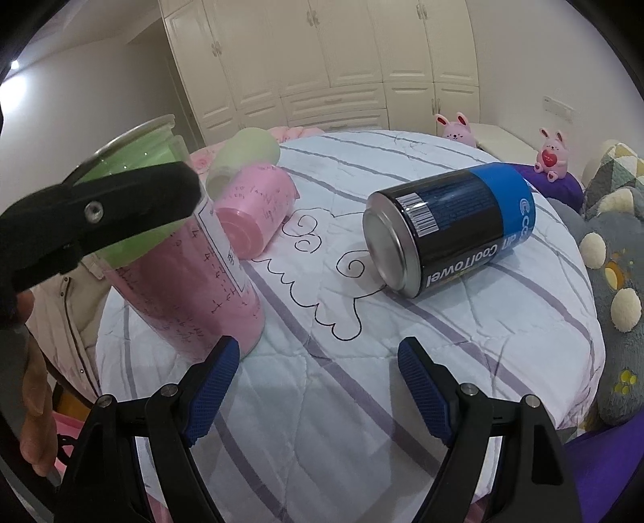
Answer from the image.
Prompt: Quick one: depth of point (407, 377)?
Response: 4 in

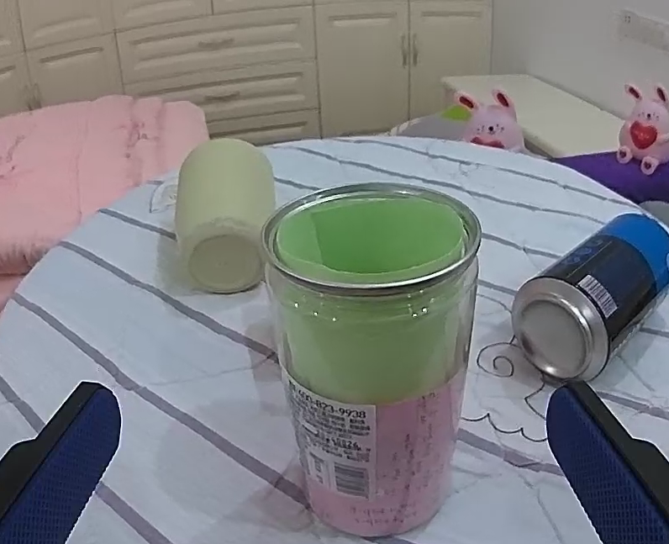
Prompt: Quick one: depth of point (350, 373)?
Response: 6 in

